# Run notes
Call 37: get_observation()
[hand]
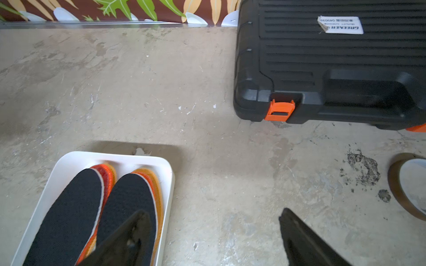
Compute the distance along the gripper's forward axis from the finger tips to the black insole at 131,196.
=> 9 cm
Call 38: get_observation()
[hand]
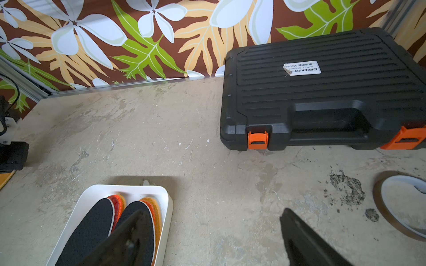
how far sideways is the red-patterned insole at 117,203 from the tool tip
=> Left by 18 cm
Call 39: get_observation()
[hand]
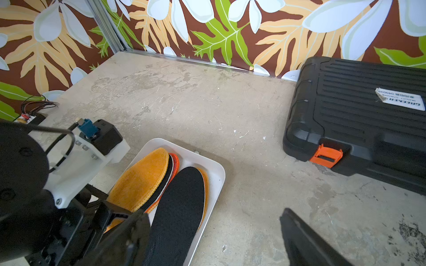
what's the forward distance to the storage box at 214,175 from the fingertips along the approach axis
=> 18 cm
